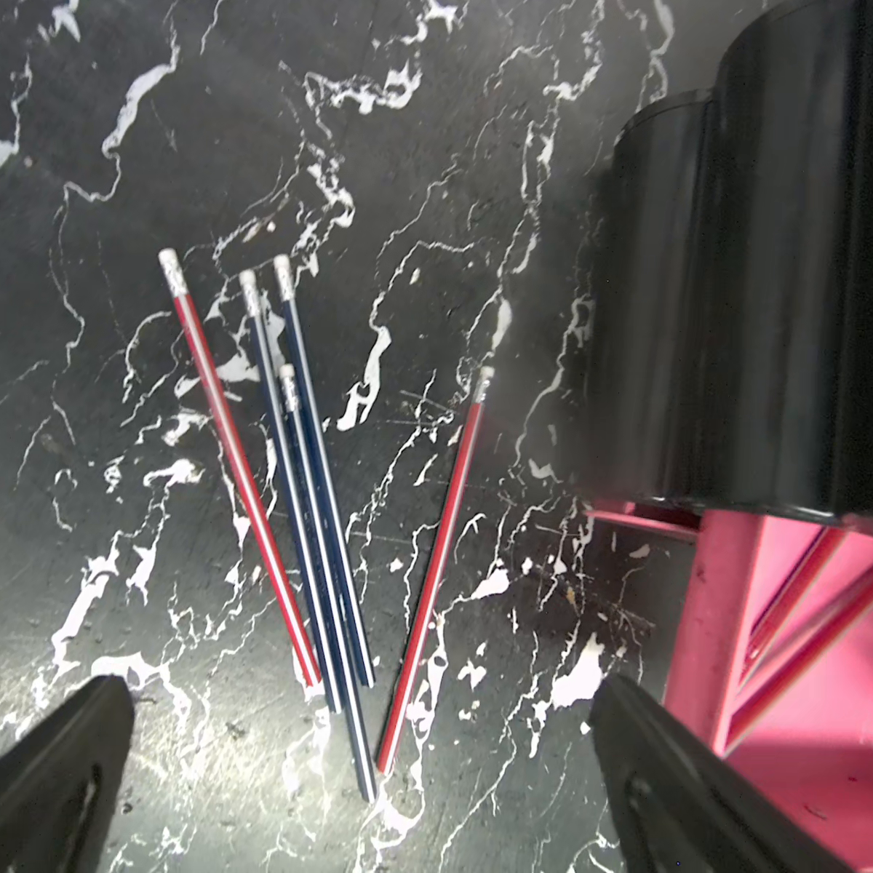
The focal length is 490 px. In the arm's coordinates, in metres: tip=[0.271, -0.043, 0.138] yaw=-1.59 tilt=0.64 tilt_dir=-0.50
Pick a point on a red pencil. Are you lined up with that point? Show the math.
Red pencil: at (187, 313)
Going straight down, the gripper lands at: (273, 578)
Gap right in the picture ≈ -0.037 m
Gap up in the picture ≈ 0.105 m
Picture right, in the arm's axes = (cos(yaw), sin(yaw)) = (cos(-1.59), sin(-1.59)) = (-0.019, -1.000)
Picture up, in the arm's axes = (-sin(yaw), cos(yaw)) = (1.000, -0.019)
Move = gap right × picture right + gap up × picture up = -0.037 × (-0.019, -1.000) + 0.105 × (1.000, -0.019) = (0.106, 0.035) m
Goal = tip + move = (0.271, -0.043) + (0.106, 0.035) = (0.377, -0.008) m
Length of the move = √(0.106² + 0.035²) = 0.112 m
Lined up (within 0.02 m)? 0.112 ≥ 0.02, so no
